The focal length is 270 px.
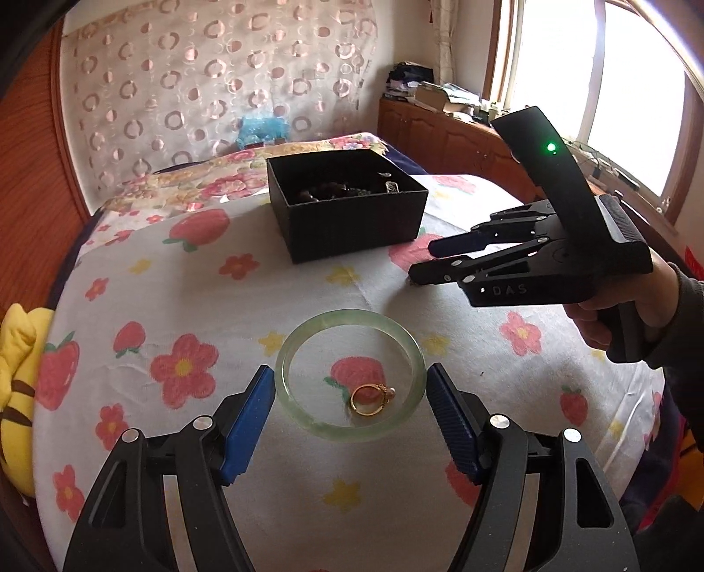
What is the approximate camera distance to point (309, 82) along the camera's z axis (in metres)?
1.502

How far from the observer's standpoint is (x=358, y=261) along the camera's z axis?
0.777ft

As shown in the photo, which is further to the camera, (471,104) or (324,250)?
(471,104)

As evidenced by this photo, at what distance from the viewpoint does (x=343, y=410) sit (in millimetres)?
148

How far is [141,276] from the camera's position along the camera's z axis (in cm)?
20.8

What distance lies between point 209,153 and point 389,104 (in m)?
1.447

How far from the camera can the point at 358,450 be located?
0.433ft

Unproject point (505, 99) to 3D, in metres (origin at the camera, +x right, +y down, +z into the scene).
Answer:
(1.133, -1.471, 1.340)

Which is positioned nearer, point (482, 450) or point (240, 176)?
point (482, 450)

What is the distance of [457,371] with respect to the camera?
169 mm

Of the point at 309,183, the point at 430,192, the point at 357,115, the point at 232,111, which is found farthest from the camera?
the point at 357,115

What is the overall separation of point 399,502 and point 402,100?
231.8cm

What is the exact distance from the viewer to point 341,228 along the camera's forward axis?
219 millimetres

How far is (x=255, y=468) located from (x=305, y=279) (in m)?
0.146

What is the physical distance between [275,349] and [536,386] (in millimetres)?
192

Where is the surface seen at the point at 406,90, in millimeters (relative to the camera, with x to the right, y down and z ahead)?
(428, -1618, 1605)

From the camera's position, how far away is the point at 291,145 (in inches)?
47.34

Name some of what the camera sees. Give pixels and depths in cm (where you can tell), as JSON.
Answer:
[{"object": "white cloth", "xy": [185, 285], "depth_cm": 20.4}, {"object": "sheer curtain", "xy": [211, 83]}, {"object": "bright window", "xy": [594, 87]}, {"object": "yellow plush toy", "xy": [18, 374]}]
